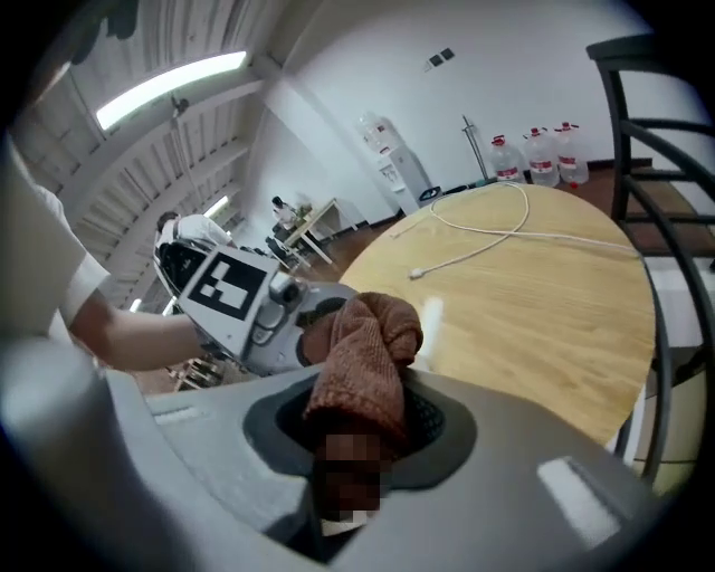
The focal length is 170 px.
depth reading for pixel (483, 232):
26 cm.
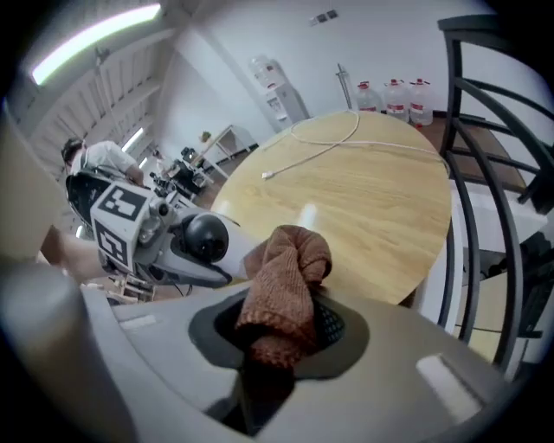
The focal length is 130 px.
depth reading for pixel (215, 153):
313 cm.
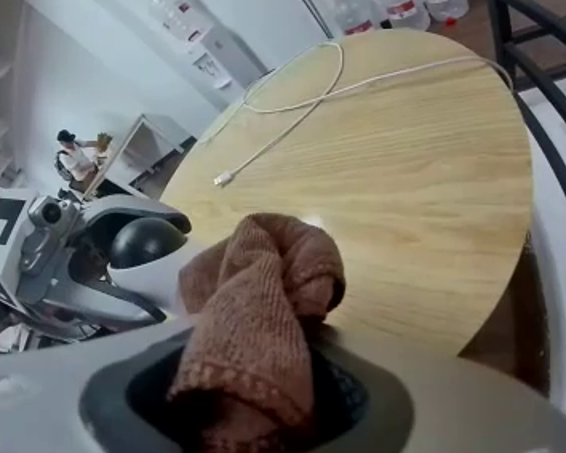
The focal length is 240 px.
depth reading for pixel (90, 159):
263 cm.
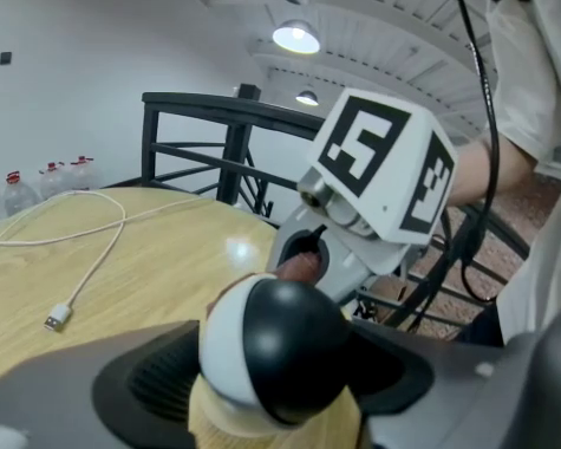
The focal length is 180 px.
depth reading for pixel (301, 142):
272 cm.
